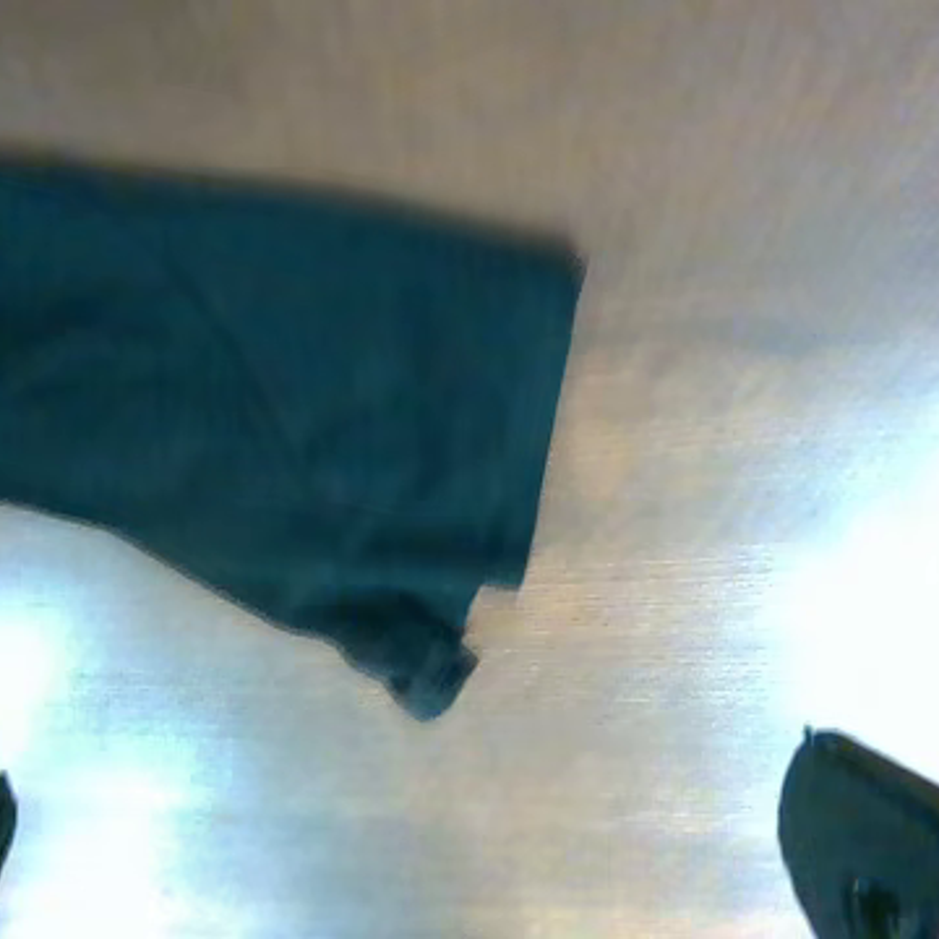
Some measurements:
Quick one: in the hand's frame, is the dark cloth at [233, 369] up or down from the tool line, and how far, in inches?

down by 1.1

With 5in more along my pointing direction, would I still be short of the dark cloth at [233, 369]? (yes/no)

Yes

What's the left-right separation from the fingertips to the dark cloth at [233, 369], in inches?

left by 2.4

